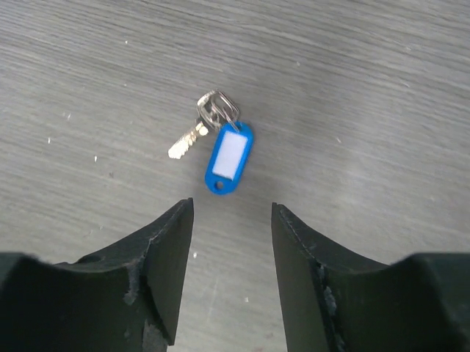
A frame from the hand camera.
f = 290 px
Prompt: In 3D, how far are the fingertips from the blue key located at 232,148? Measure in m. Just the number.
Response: 0.047

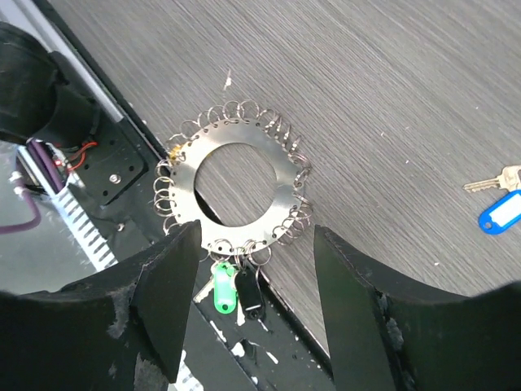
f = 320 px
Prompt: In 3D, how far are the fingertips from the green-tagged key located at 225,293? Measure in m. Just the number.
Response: 0.181

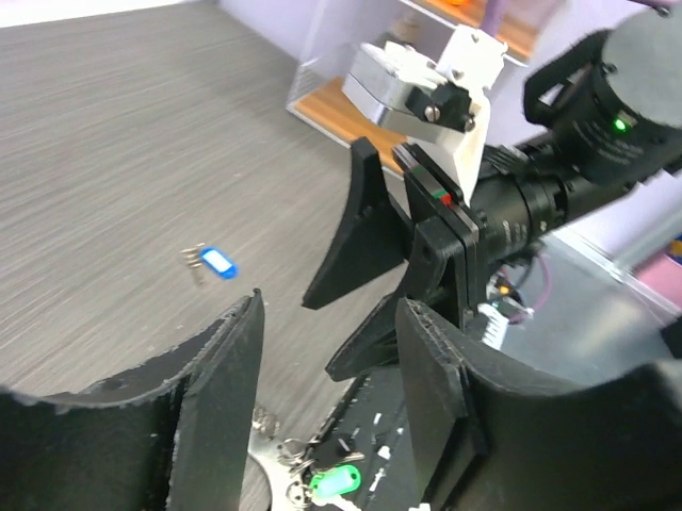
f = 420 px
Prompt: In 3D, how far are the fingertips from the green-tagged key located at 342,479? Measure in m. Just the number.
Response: 0.293

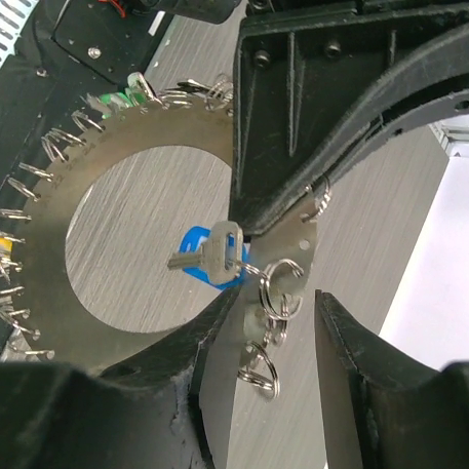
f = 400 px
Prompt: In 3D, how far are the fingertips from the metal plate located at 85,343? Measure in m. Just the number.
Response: 0.093

